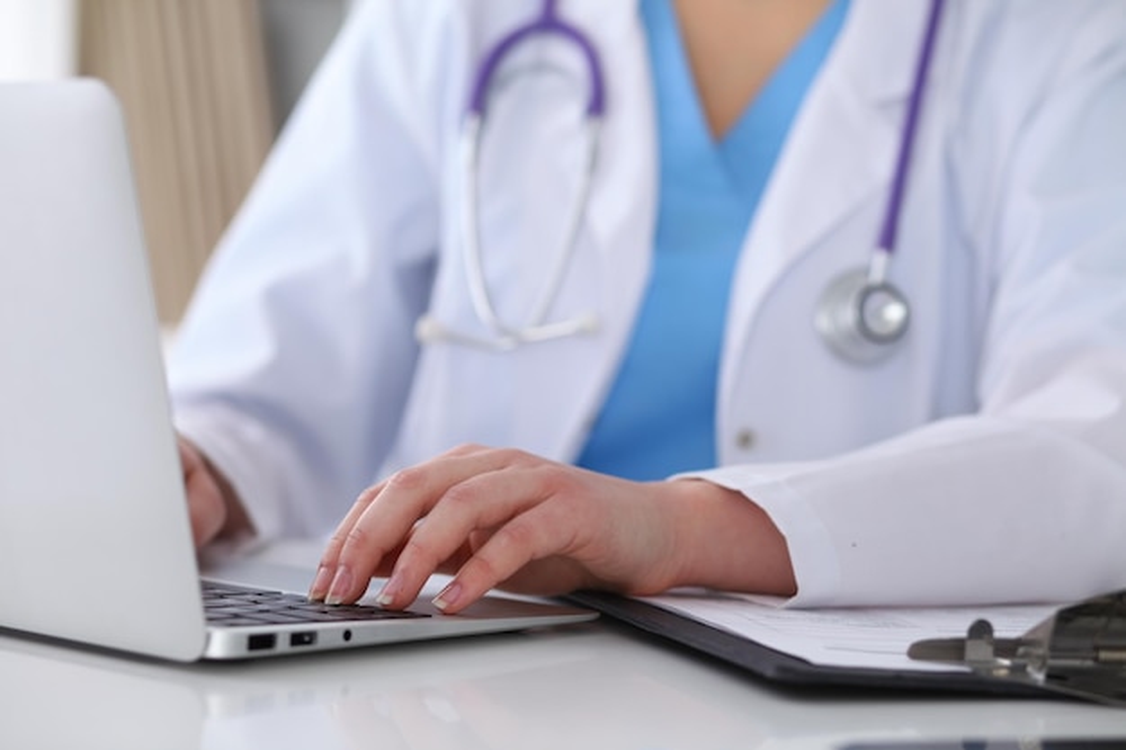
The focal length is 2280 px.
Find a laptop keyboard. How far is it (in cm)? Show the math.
Pixel: (281, 608)
Edge pixels: (204, 603), (428, 616)
Apparent size = √((428 - 204)² + (616 - 603)²) = 224 px
Actual size ≈ 8.6 cm
Distance = focal length × actual size / apparent size = 2280 × 8.6 / 224 = 87.5 cm
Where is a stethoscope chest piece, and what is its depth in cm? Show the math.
Pixel: (862, 317)
Edge pixels: (822, 292), (898, 340)
Apparent size = √((898 - 822)² + (340 - 292)²) = 90 px
Actual size ≈ 5.2 cm
Distance = focal length × actual size / apparent size = 2280 × 5.2 / 90 = 131.7 cm
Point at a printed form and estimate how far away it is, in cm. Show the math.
Pixel: (844, 626)
Edge pixels: (639, 598), (1049, 616)
Apparent size = √((1049 - 639)² + (616 - 598)²) = 410 px
Actual size ≈ 16.0 cm
Distance = focal length × actual size / apparent size = 2280 × 16.0 / 410 = 89.0 cm
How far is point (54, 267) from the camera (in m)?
0.770
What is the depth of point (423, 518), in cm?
89.3
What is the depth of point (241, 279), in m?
1.417
